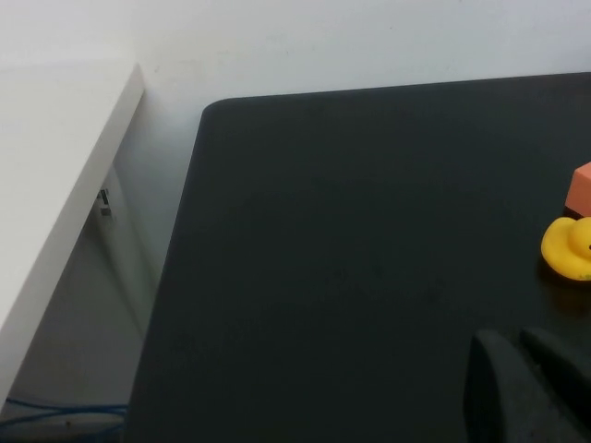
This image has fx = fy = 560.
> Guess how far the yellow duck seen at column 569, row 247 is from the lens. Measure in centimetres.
43.0
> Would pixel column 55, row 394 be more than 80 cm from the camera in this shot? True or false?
true
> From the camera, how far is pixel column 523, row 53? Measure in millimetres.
687
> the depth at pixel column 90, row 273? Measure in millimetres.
978
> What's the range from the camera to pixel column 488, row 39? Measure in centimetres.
67.6
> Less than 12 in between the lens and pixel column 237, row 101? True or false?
false
